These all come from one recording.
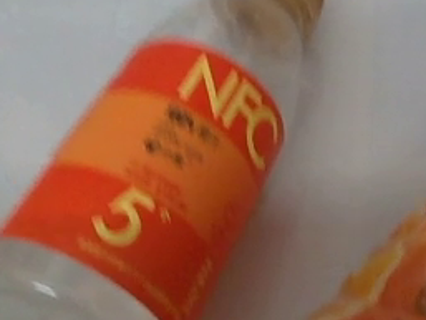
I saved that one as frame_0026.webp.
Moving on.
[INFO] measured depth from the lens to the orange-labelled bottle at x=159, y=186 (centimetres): 16.6
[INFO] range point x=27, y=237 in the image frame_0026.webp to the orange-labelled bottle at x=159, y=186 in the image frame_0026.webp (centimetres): 3.4
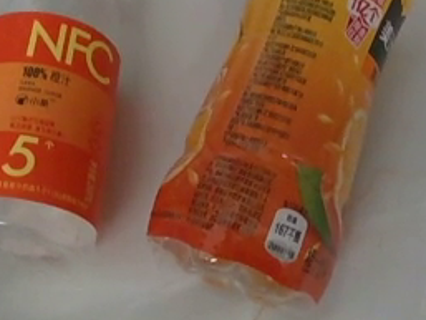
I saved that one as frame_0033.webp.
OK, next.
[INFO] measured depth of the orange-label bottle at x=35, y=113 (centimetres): 23.0
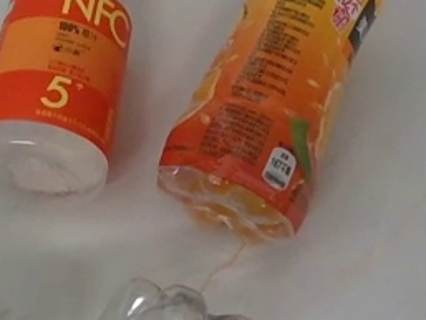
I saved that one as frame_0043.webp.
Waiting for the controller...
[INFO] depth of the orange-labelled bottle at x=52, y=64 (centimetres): 26.5
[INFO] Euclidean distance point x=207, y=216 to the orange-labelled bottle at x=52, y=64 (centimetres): 9.0
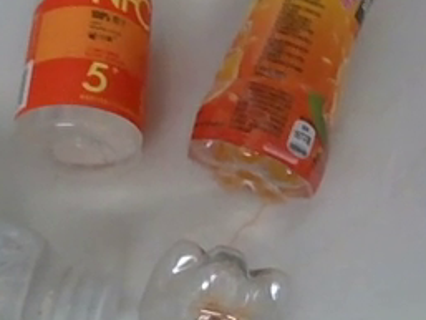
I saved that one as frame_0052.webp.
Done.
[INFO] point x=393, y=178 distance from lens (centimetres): 32.5
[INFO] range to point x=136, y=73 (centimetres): 30.2
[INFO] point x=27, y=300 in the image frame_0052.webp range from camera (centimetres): 24.9
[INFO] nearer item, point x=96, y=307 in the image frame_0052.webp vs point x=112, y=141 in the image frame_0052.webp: point x=96, y=307 in the image frame_0052.webp
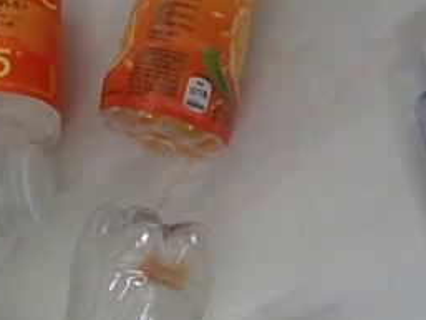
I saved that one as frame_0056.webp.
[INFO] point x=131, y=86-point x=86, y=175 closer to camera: point x=131, y=86
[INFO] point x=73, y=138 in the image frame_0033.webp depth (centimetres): 23.4
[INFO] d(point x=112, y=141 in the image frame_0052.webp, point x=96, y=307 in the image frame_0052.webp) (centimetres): 7.6
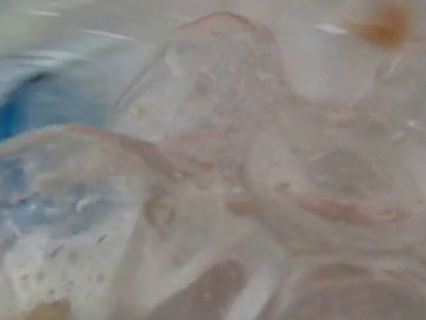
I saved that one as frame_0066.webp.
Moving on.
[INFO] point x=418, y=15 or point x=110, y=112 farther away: point x=110, y=112
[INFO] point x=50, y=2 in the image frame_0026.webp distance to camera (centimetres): 30.6
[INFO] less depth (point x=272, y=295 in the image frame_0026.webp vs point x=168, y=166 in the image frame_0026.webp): point x=168, y=166 in the image frame_0026.webp
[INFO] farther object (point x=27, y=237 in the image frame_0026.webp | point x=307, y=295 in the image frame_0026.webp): point x=307, y=295 in the image frame_0026.webp
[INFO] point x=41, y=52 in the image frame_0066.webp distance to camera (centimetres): 27.4
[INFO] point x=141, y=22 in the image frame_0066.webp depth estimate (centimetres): 25.9
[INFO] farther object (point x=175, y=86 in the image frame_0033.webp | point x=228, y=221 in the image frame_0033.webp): point x=175, y=86 in the image frame_0033.webp
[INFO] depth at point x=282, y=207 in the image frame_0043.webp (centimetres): 24.5
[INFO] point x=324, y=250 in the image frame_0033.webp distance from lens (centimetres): 20.7
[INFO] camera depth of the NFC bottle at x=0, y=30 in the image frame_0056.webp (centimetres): 30.5
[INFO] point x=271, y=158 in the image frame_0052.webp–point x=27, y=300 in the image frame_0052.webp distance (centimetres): 10.9
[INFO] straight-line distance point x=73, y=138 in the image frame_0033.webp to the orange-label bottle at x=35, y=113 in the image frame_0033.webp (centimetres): 1.6
